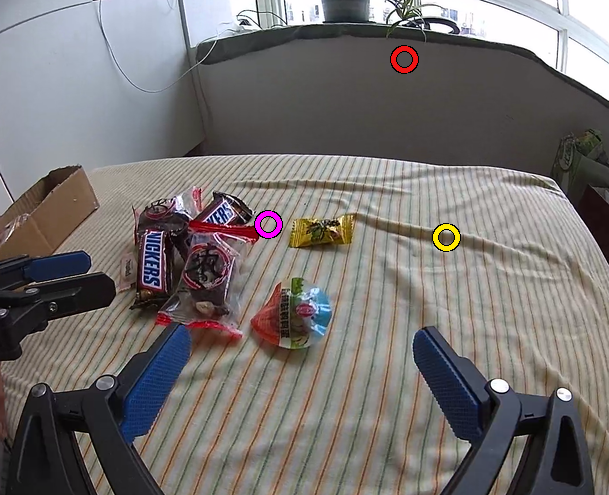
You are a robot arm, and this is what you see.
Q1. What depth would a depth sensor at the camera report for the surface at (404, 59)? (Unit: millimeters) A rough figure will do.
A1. around 501 millimetres

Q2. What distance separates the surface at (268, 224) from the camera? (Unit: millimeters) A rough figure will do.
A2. around 230 millimetres

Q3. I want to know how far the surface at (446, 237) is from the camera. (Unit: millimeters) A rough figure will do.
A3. around 198 millimetres

